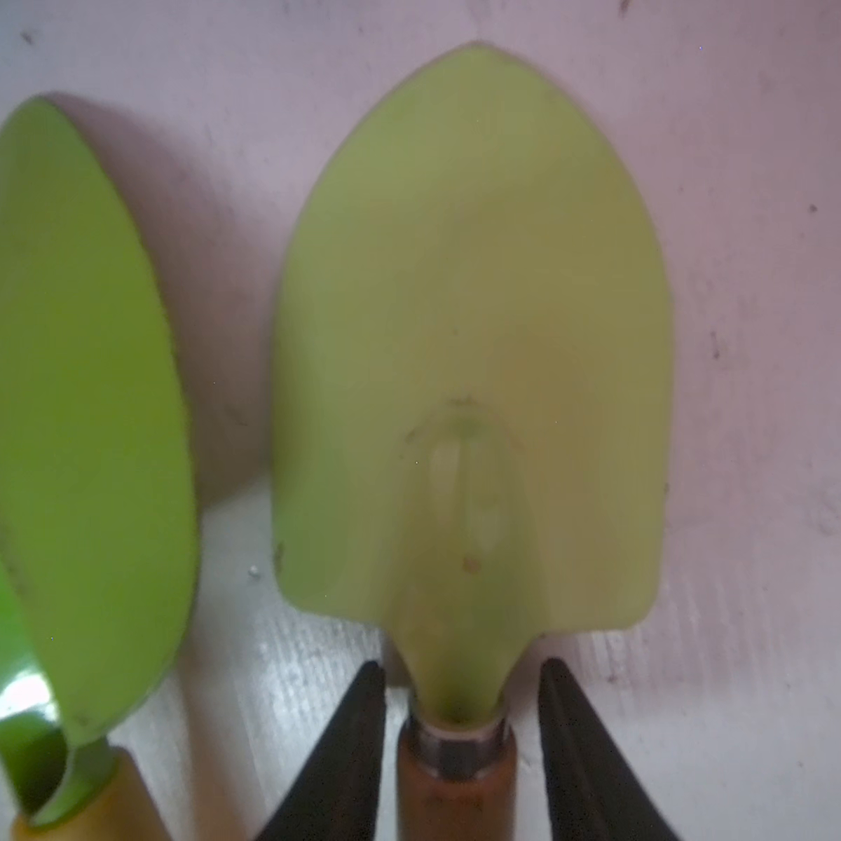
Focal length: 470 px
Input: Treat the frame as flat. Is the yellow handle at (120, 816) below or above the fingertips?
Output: below
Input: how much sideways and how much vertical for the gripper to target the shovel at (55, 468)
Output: 6.2 cm to the left / 5.0 cm up
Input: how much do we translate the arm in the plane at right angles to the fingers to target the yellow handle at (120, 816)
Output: 6.0 cm to the left / 0.7 cm down
